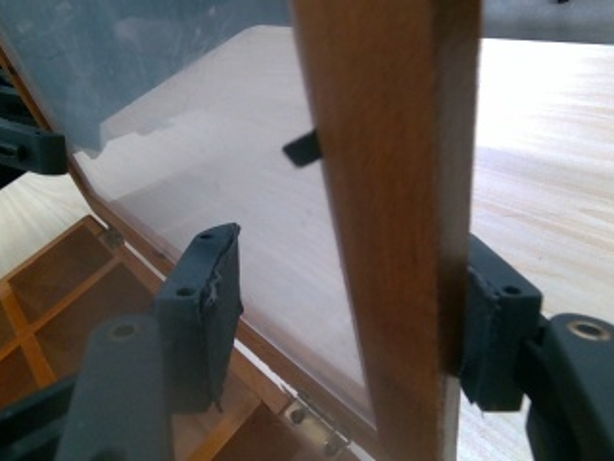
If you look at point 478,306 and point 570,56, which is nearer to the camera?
point 478,306

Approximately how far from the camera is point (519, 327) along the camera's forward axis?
7.4 centimetres

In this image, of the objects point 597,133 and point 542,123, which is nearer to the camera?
point 597,133

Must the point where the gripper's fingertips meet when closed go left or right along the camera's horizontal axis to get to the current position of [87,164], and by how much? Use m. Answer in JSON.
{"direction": "left", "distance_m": 0.125}

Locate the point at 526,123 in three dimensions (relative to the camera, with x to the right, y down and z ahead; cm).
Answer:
(15.2, -7.4, 29.3)

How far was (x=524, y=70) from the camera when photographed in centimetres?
33.8

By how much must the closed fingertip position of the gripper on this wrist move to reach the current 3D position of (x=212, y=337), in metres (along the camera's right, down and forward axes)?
(-0.022, 0.013, -0.038)

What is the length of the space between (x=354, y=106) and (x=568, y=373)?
0.162 feet

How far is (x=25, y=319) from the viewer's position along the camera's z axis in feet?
0.72

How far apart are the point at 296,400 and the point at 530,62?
1.094ft

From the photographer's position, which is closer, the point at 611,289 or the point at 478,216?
the point at 611,289

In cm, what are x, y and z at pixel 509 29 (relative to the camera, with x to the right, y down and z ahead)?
(79.0, -78.5, 164.3)

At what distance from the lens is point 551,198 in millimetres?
242

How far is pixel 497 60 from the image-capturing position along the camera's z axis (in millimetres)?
359

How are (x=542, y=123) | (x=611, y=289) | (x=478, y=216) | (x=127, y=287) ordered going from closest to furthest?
(x=611, y=289)
(x=127, y=287)
(x=478, y=216)
(x=542, y=123)

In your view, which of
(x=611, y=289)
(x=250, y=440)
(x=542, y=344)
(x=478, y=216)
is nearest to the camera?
(x=542, y=344)

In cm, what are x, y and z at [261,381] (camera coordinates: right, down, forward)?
(-1.7, 5.6, 15.6)

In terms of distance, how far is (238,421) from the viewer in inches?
5.78

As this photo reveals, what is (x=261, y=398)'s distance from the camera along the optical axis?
15.0 cm

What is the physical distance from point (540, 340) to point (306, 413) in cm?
9.2

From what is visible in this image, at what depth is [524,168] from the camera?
264 millimetres

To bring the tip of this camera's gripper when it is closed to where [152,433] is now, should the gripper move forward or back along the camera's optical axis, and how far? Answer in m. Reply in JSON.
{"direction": "back", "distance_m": 0.067}

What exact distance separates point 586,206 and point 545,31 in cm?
167.0

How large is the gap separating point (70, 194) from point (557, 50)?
18.28 inches

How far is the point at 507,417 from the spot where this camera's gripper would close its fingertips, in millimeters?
119

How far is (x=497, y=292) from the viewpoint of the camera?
74mm
